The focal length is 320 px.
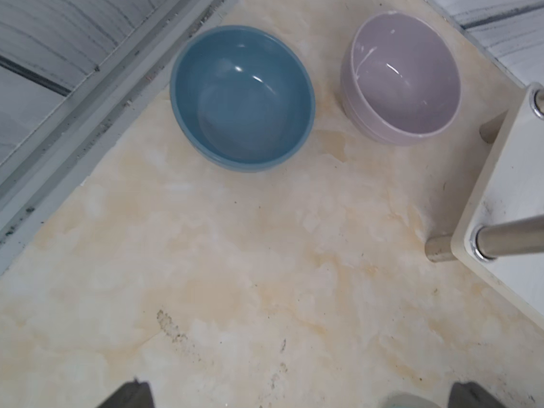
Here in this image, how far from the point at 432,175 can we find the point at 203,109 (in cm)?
24.2

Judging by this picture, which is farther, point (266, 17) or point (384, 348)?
point (266, 17)

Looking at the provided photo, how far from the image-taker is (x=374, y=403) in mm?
277

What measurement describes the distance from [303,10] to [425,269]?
0.279m

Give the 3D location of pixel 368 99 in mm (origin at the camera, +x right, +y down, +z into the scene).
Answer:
(99, -99, 323)

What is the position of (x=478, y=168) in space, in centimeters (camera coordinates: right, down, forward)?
(23.4, -3.7, 35.1)

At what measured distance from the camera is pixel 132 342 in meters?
0.249

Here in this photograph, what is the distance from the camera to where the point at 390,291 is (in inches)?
11.82

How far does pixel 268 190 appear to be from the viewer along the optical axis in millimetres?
294

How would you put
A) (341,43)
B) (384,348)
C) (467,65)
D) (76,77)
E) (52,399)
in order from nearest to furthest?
(52,399) → (384,348) → (76,77) → (341,43) → (467,65)

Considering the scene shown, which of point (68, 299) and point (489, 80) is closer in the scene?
point (68, 299)

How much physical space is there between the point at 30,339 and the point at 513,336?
0.433m

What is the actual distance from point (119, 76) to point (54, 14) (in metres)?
0.067

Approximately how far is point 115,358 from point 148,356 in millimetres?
22

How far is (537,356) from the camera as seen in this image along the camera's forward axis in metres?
0.322

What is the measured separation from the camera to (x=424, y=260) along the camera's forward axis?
0.314 m

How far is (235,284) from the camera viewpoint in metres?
0.272

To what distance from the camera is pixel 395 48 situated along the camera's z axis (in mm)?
306

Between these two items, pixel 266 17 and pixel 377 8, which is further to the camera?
pixel 377 8

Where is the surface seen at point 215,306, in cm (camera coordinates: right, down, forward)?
(-4.5, 8.0, 26.6)

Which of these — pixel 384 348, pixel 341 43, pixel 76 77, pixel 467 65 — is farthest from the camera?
pixel 467 65

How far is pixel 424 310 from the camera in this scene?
30.4cm

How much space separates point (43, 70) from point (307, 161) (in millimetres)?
232
